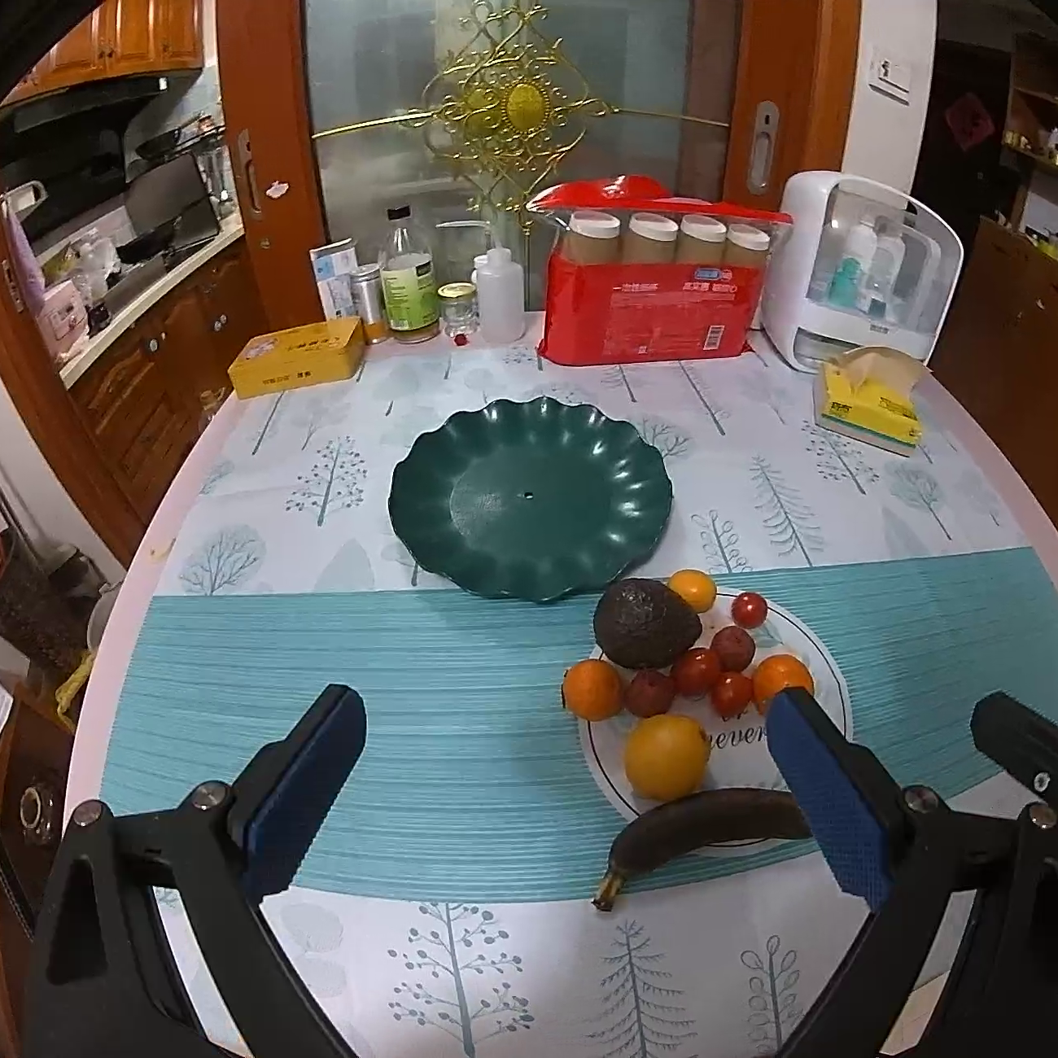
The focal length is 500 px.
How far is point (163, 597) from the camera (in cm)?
35.8
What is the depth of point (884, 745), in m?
0.293
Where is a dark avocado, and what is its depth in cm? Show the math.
Position in the image: (646, 626)
Opposite edges: (606, 589), (675, 658)
Size in pixels = sqrt((675 - 606)^2 + (658 - 589)^2) = 98 px
Physical size: about 6.4 cm
Depth = focal length * physical size / size in pixels = 500 * 6.4 / 98 = 32.7 cm
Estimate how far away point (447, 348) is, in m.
0.621
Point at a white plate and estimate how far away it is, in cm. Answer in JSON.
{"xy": [741, 762], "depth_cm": 29.4}
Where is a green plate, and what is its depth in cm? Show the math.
Position in the image: (533, 501)
Opposite edges: (392, 486), (670, 510)
Size in pixels = sqrt((670 - 392)^2 + (510 - 486)^2) = 279 px
Physical size: about 23.6 cm
Depth = focal length * physical size / size in pixels = 500 * 23.6 / 279 = 42.3 cm
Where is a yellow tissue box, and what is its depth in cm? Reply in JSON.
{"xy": [312, 354], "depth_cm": 54.0}
